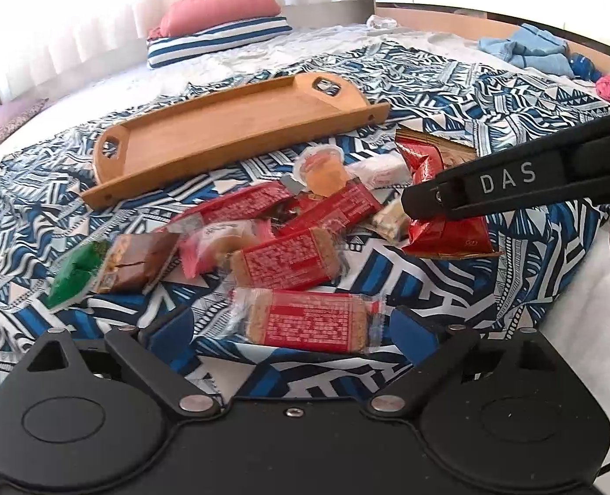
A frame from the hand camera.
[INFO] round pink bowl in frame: False
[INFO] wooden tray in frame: True
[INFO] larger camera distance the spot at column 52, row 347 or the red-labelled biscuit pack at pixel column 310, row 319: The red-labelled biscuit pack at pixel column 310, row 319
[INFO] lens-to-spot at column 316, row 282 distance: 19.7 centimetres
